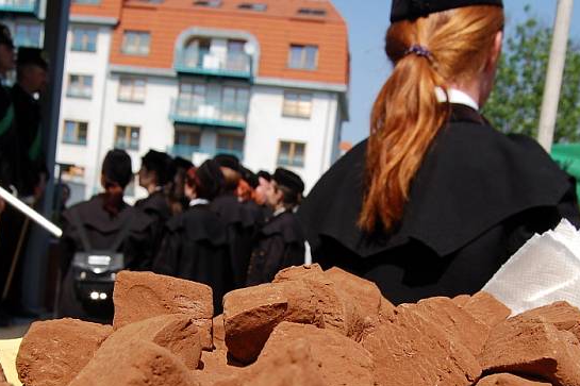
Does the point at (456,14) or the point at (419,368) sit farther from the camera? point at (456,14)
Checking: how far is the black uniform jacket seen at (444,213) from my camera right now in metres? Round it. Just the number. 2.2
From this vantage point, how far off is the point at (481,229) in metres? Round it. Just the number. 2.2
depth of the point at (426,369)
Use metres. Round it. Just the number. 1.8
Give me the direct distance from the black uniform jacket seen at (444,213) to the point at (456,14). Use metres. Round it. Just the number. 0.4
